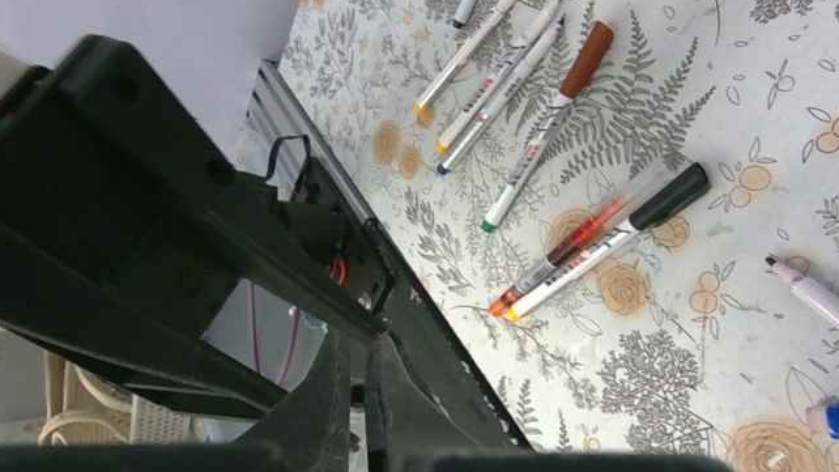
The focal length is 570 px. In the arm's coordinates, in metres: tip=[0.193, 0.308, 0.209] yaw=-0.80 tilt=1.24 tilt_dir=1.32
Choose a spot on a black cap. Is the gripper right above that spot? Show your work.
Black cap: at (689, 185)
Spot straight below the gripper: (734, 325)
Gap right in the image ≈ -0.013 m
Gap up in the image ≈ 0.067 m
Image right, in the arm's axes = (cos(yaw), sin(yaw)) = (cos(-0.80), sin(-0.80)) = (0.697, -0.717)
Image up, in the arm's axes = (-sin(yaw), cos(yaw)) = (0.717, 0.697)
Move = gap right × image right + gap up × image up = -0.013 × (0.697, -0.717) + 0.067 × (0.717, 0.697) = (0.039, 0.056) m
Goal = tip + move = (0.193, 0.308) + (0.039, 0.056) = (0.232, 0.364) m
Length of the move = √(0.039² + 0.056²) = 0.068 m
Lined up (within 0.02 m)? 0.068 ≥ 0.02, so no
